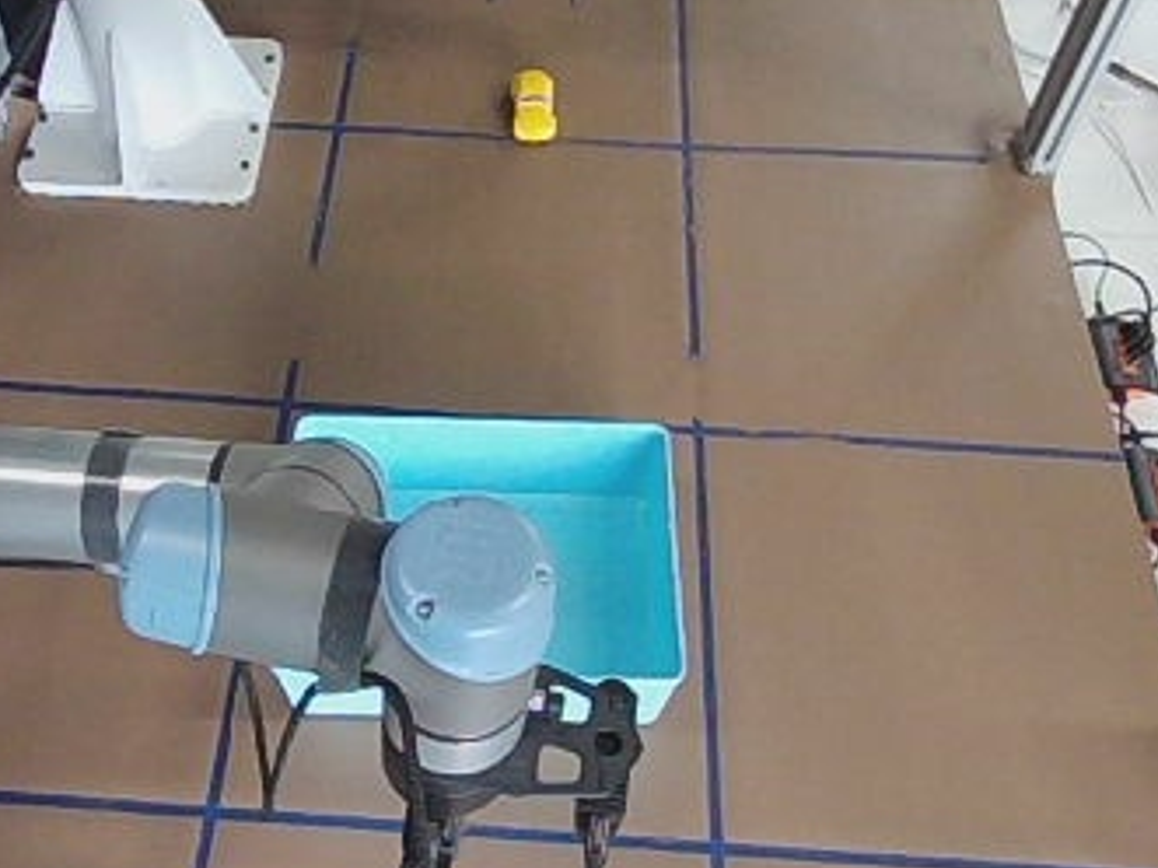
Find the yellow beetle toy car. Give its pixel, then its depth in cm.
(533, 89), 147.1 cm
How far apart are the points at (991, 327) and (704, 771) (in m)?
0.581
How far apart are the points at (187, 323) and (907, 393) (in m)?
0.721
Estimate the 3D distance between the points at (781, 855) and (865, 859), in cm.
6.5
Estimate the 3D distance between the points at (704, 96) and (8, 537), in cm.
106.8
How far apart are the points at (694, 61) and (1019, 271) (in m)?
0.459
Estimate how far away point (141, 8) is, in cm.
130.4
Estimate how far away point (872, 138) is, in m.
1.477
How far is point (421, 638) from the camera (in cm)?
54.9
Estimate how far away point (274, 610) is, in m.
0.567
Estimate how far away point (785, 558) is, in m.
1.158
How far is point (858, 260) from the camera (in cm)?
136.4
